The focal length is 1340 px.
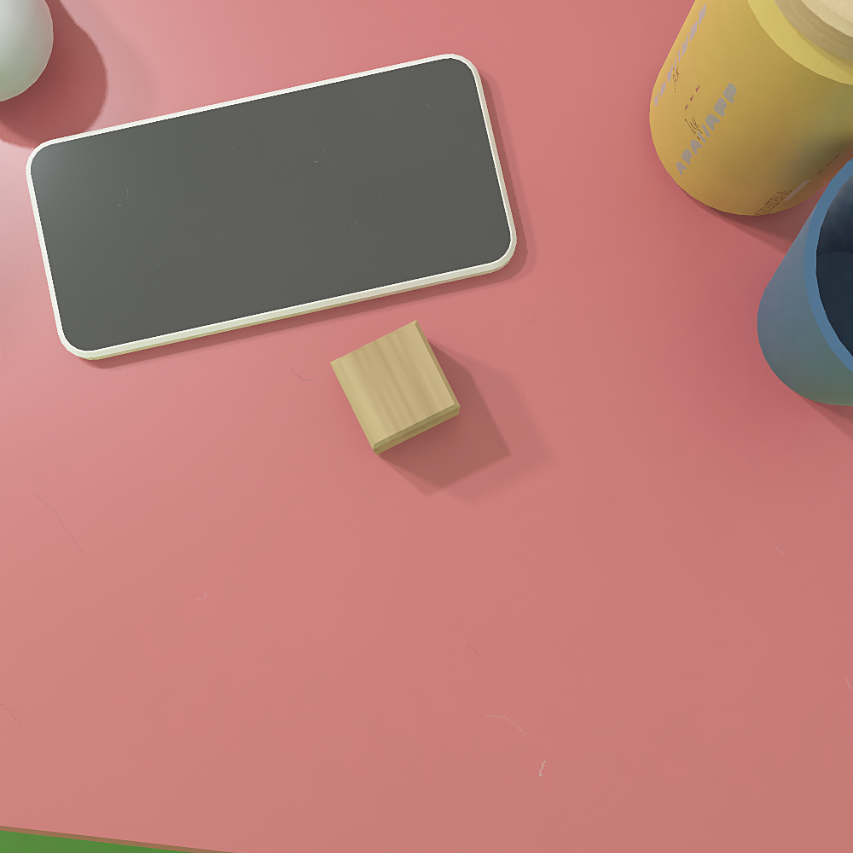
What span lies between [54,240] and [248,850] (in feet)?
0.67

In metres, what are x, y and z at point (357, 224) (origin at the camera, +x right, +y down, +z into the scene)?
(-0.022, -0.065, 0.430)

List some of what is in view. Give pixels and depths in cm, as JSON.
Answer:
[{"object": "block", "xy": [396, 387], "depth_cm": 40.4}]

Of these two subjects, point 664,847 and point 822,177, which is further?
point 664,847

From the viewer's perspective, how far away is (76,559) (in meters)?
0.43

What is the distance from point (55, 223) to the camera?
430 mm

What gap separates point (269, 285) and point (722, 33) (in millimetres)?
165

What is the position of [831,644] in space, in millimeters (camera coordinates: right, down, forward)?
(129, 70, 427)

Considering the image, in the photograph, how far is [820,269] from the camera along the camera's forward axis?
432 millimetres

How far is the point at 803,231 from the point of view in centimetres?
35.2

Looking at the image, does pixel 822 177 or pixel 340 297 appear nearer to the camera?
pixel 822 177

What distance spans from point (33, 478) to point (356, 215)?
0.14 meters

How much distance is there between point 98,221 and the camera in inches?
16.93

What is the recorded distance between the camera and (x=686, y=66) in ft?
1.23

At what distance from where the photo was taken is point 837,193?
1.138ft

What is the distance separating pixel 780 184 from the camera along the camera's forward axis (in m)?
0.39

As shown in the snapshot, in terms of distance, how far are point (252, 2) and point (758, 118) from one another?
0.18 m
